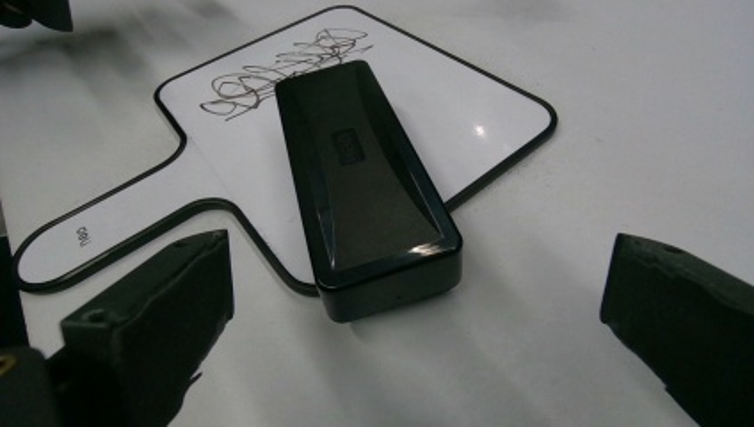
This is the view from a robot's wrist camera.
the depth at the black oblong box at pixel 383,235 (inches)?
5.0 in.
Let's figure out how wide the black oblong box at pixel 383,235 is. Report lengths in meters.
0.047 m.
